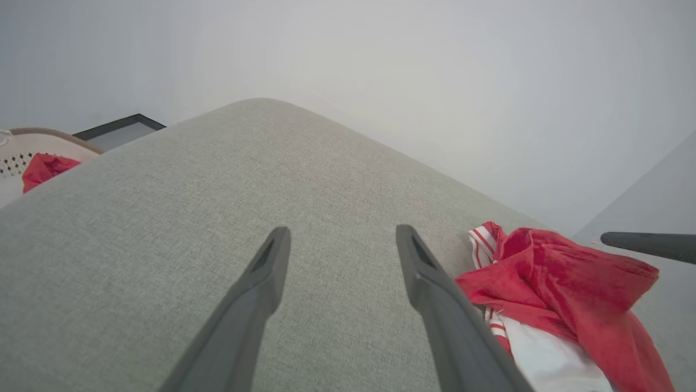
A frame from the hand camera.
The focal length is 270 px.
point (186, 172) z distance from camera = 271 millimeters
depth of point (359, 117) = 717 millimeters
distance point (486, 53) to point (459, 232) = 465 millimeters
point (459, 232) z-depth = 343 millimeters
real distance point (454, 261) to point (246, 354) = 275 millimeters
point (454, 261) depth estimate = 297 millimeters
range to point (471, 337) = 61 millimeters
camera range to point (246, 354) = 64 millimeters
